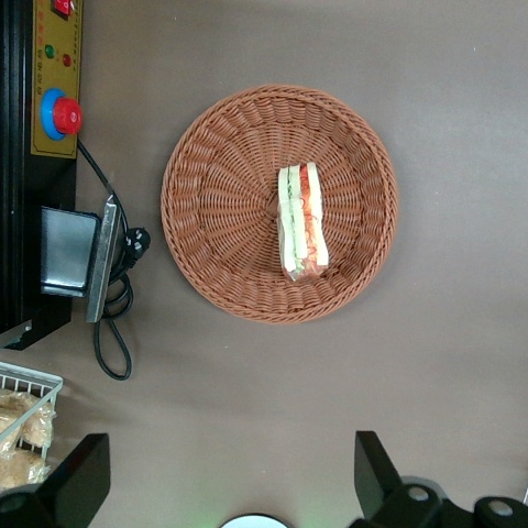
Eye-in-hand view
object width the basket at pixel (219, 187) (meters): 0.288
